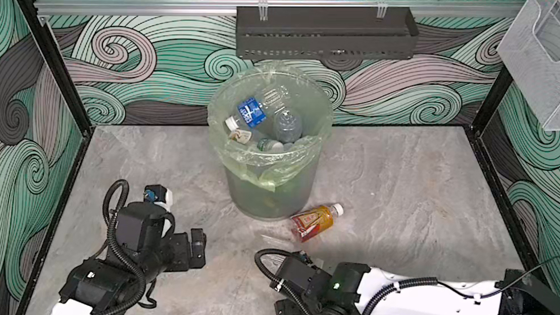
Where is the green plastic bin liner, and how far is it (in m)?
(310, 95), 0.944 m
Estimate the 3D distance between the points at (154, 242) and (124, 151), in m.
0.648
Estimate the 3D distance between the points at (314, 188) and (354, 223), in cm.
13.8
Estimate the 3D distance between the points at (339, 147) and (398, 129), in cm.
19.7
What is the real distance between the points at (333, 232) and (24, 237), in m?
0.731
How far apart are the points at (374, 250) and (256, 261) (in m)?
0.423
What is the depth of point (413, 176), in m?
1.127
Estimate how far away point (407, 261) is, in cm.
95.8
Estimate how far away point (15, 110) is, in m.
0.938
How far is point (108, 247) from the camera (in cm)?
57.2
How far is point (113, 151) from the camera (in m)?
1.180
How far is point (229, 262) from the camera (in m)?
0.960
